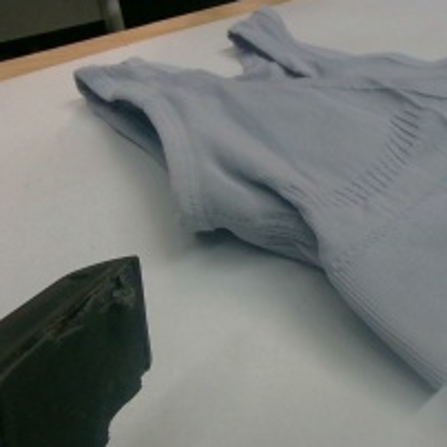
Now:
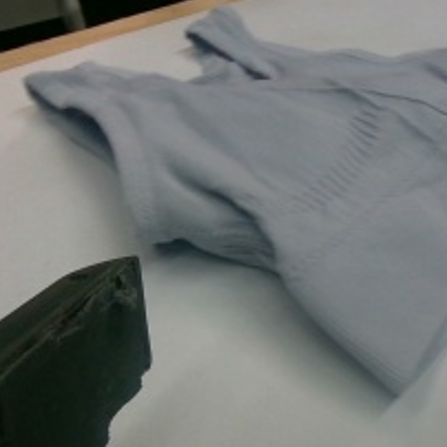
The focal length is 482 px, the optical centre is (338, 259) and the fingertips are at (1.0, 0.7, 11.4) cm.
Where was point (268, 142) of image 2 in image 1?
[311, 138]
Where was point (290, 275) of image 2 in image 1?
[333, 266]
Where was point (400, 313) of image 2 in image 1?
[440, 309]
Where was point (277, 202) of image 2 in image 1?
[320, 195]
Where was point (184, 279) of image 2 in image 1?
[224, 268]
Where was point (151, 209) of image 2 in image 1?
[197, 197]
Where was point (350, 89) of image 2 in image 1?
[392, 89]
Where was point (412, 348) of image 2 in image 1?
out of view
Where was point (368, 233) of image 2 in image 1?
[409, 229]
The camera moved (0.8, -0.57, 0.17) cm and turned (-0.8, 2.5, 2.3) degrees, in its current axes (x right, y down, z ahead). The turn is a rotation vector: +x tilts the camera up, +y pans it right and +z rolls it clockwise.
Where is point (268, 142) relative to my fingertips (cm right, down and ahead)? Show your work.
Same point in image 1: (311, 138)
Lens distortion: small
Without the rotation = (311, 138) rotated by (0.8, -2.5, -2.3) degrees = (285, 132)
Parallax in x = 285 - 268 = 17 px
Pixels from centre = 285 - 338 = -53 px
Depth = (focal length * move right - pixels from centre * move ahead) / parallax = (482 * 0.8 - (-53) * 0.17) / 17 = (385.6 - (-9.01)) / 17 = 394.61 / 17 = 23.2 cm
Right of the camera = (x - centre x) * depth / focal length = (268 - 338) * 23.2 / 482 = -3.4 cm
Down from the camera = (y - centre y) * depth / focal length = (142 - 259) * 23.2 / 482 = -5.6 cm
From the fingertips = (right, down, depth) - fingertips = (-3.4, -5.6, 23.2) - (1.0, 0.7, 11.4) = (-4.4, -6.3, 11.8) cm
Between the fingers? no
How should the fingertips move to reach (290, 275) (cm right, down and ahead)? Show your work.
Same point in image 1: (333, 266)
Lens distortion: small
Without the rotation = (333, 266) rotated by (0.8, -2.5, -2.3) degrees = (312, 260)
Parallax in x = 312 - 290 = 22 px
Pixels from centre = 312 - 338 = -26 px
Depth = (focal length * move right - pixels from centre * move ahead) / parallax = (482 * 0.8 - (-26) * 0.17) / 22 = (385.6 - (-4.42)) / 22 = 390.02 / 22 = 17.7 cm
Right of the camera = (x - centre x) * depth / focal length = (290 - 338) * 17.7 / 482 = -1.8 cm
Down from the camera = (y - centre y) * depth / focal length = (275 - 259) * 17.7 / 482 = 0.6 cm
From the fingertips = (right, down, depth) - fingertips = (-1.8, 0.6, 17.7) - (1.0, 0.7, 11.4) = (-2.8, -0.1, 6.3) cm
Between the fingers? no
